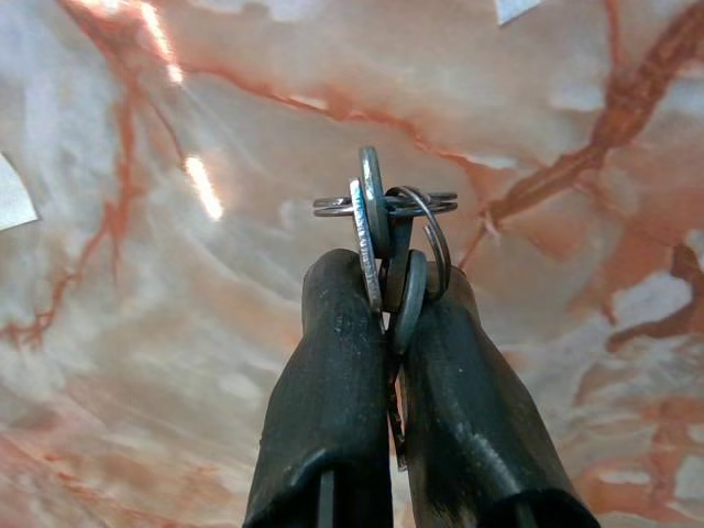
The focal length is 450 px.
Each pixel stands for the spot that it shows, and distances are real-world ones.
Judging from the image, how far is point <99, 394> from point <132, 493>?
About 11 centimeters.

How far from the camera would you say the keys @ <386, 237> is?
About 8 centimeters.

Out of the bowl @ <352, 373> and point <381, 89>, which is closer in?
Not in frame.

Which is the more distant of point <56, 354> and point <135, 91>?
Point <56, 354>.

